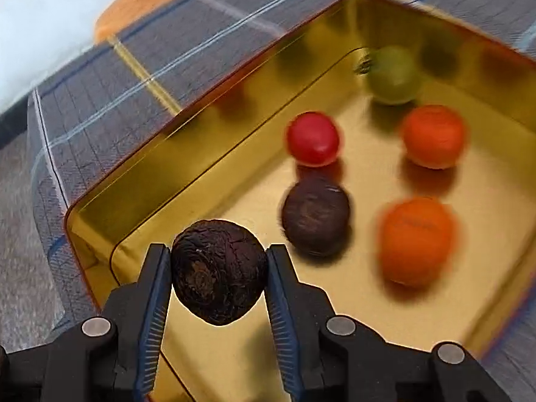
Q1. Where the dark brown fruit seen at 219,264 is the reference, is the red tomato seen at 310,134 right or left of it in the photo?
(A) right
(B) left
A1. (A) right

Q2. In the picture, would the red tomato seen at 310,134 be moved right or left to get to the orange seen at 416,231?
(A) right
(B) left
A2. (A) right

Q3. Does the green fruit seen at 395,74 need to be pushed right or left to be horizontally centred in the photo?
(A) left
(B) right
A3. (A) left

